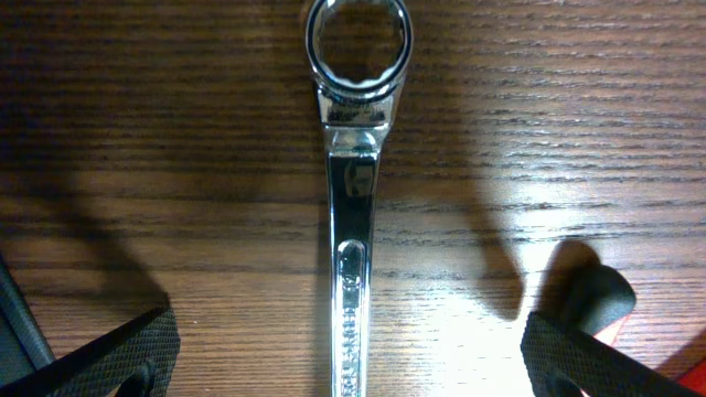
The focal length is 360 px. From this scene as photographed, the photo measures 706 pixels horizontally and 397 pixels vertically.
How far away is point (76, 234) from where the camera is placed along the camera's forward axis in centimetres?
8.8

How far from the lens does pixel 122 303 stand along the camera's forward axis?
97 mm

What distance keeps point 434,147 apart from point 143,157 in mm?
65

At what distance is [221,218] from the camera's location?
0.087 metres

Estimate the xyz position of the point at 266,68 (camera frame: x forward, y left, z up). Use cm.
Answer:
(7.3, 1.7, 2.6)

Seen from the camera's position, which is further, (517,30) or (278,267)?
(278,267)

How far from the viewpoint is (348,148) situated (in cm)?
7.5

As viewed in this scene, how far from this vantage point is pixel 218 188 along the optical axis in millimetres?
83

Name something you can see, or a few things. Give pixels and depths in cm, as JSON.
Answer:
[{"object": "wrench", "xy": [353, 221], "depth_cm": 8.2}]

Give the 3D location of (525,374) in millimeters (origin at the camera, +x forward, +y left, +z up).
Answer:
(112, -56, -56)

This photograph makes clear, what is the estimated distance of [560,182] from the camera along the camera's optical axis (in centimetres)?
8.5

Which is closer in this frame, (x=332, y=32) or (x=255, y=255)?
(x=332, y=32)

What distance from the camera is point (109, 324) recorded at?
0.329 feet

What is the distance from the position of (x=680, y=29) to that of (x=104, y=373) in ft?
0.434

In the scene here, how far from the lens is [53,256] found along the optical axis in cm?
9.0
